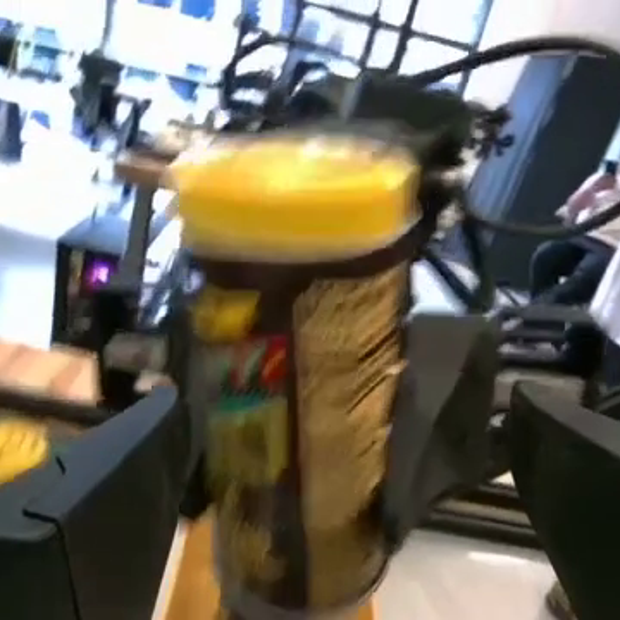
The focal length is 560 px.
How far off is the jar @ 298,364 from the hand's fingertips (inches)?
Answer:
The jar @ 298,364 is 0.5 in away.
